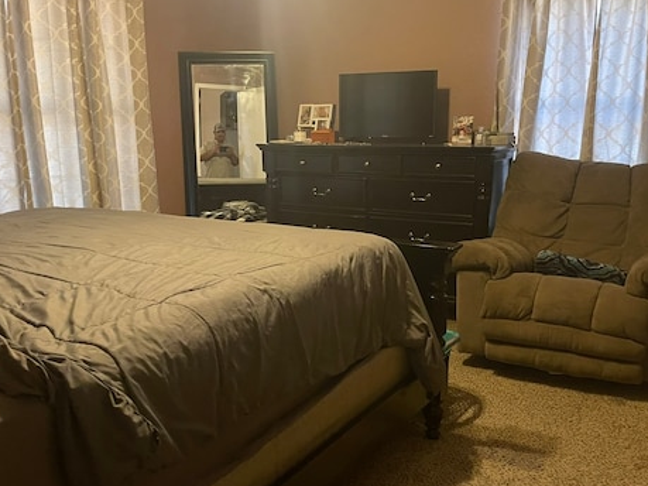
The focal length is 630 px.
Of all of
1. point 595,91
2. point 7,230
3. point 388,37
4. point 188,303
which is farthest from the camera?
point 388,37

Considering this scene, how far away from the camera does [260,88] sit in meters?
4.74

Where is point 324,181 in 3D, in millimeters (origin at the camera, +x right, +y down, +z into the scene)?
(1, -416, 4286)

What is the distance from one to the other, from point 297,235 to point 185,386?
104 centimetres

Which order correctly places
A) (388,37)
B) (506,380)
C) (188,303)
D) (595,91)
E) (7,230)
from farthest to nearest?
1. (388,37)
2. (595,91)
3. (506,380)
4. (7,230)
5. (188,303)

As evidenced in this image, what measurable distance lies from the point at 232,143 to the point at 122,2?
3.92 ft

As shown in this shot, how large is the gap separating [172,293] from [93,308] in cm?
19

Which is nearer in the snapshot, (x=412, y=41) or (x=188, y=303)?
(x=188, y=303)

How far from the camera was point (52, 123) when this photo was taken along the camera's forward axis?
3807mm

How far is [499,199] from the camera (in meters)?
3.90

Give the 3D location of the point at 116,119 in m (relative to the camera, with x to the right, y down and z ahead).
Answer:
(-1.35, -0.81, 4.16)

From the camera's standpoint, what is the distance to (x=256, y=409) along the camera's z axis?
1572 mm

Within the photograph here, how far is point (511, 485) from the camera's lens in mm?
2151

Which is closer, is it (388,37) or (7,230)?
(7,230)

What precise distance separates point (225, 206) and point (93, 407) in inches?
139

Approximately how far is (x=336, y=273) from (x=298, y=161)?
251 cm

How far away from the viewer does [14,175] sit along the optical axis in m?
3.60

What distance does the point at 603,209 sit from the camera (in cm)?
342

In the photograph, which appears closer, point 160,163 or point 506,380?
point 506,380

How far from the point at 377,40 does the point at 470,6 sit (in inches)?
27.5

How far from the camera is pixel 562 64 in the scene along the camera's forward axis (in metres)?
3.88

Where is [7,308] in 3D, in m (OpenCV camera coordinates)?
(-0.72, 0.15, 1.46)

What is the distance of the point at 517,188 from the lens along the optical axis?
3628 millimetres
